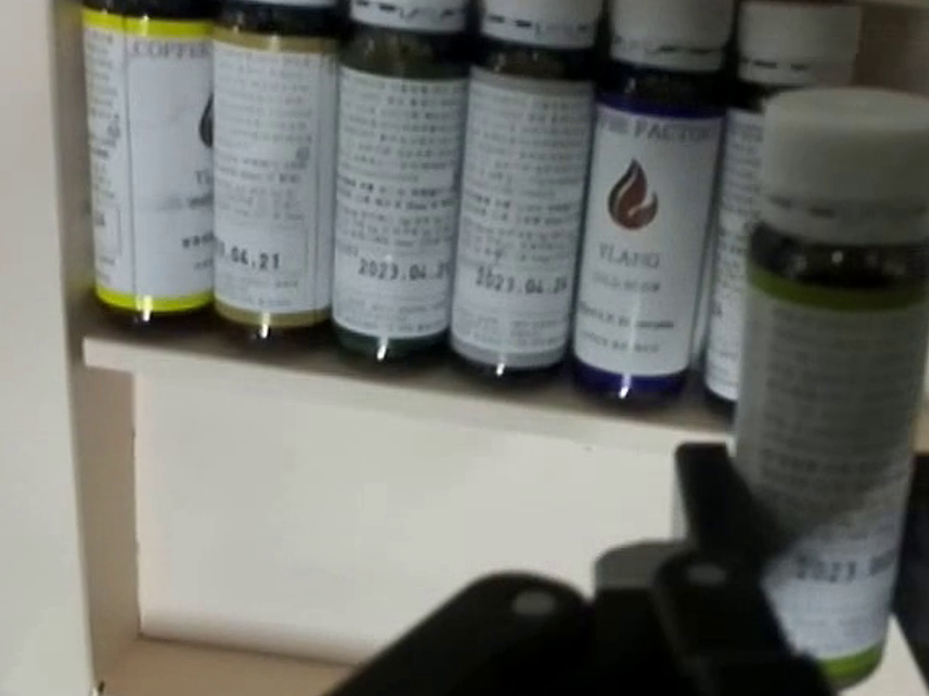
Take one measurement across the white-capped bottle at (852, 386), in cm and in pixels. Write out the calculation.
Physical span ≈ 2.4 cm
Endpoints: (741, 373), (922, 395)
Span in the image = √((922 − 741)² + (395 − 373)²) = 182 px
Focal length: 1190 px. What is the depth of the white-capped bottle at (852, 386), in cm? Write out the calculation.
Depth = focal length × physical span / span in the image = 1190 × 2.4 / 182 = 15.7 cm
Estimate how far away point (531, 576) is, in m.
0.12
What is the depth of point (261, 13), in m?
0.21
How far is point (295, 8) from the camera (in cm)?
21.4
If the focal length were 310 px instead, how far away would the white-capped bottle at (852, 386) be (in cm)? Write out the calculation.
Depth = focal length × physical span / span in the image = 310 × 2.4 / 182 = 4.1 cm
